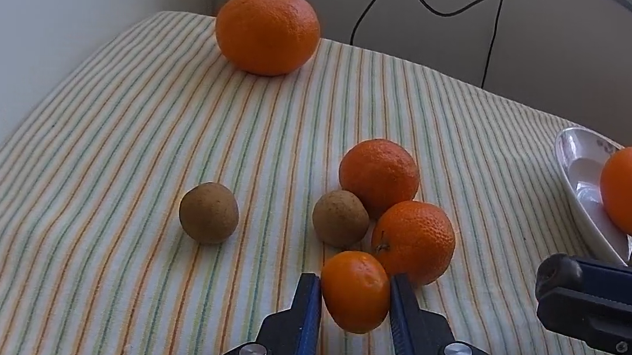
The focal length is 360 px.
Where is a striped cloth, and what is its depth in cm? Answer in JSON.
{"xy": [70, 165], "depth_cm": 14.0}
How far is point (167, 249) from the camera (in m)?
0.131
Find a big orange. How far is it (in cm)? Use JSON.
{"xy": [267, 31], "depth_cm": 20.4}
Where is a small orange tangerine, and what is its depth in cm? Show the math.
Position in the image: (356, 299)
Opposite edges: (352, 250), (359, 334)
Size in pixels = √((359 - 352)² + (334 - 250)²) = 84 px
Actual size ≈ 2.9 cm
Distance from the camera = focal length × actual size / size in pixels = 360 × 2.9 / 84 = 12.4 cm
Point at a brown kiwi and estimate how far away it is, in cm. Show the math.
Position in the image: (340, 218)
Opposite edges: (315, 232), (364, 208)
Size in pixels = √((364 - 315)² + (232 - 208)²) = 55 px
Actual size ≈ 2.3 cm
Distance from the camera = focal length × actual size / size in pixels = 360 × 2.3 / 55 = 15.1 cm
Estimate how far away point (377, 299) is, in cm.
11.5
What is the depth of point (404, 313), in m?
0.099
